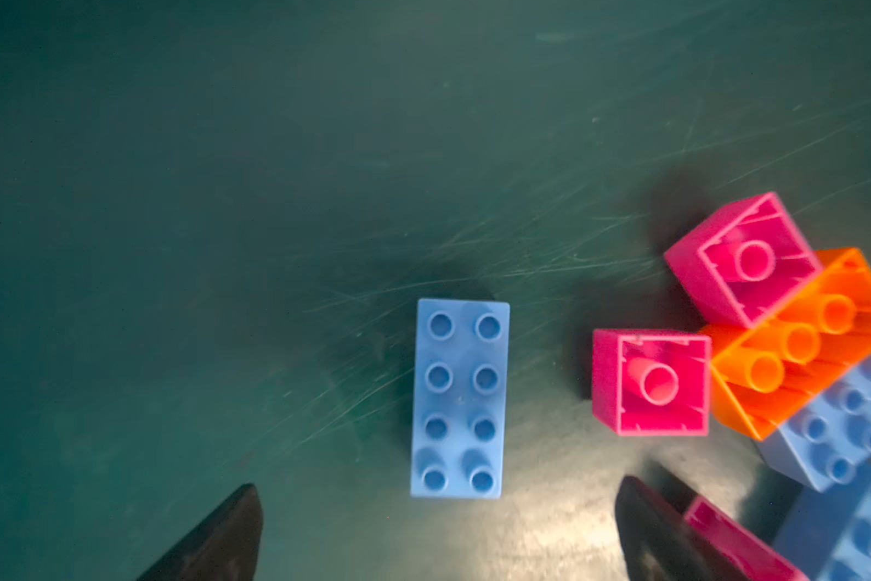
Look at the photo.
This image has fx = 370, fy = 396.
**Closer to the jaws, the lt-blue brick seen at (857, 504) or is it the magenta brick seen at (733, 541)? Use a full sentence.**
Of the lt-blue brick seen at (857, 504) and the magenta brick seen at (733, 541), the one the claw is nearest to is the magenta brick.

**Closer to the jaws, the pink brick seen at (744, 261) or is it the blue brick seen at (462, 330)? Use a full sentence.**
Of the pink brick seen at (744, 261) and the blue brick seen at (462, 330), the one the claw is nearest to is the blue brick.

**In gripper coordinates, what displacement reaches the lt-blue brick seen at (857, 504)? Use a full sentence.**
The fingertips will meet the lt-blue brick seen at (857, 504) after a gripper-frame move of 154 mm right, 38 mm down and 22 mm forward.

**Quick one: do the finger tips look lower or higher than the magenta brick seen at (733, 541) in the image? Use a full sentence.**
In the image, the finger tips appear higher than the magenta brick seen at (733, 541).

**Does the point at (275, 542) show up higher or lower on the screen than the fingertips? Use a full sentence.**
In the picture, the point at (275, 542) appears lower than the fingertips.

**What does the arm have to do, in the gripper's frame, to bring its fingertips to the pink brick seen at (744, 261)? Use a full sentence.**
Measured from the fingertips in the gripper frame, the pink brick seen at (744, 261) lies 112 mm right, 35 mm up and 58 mm forward.

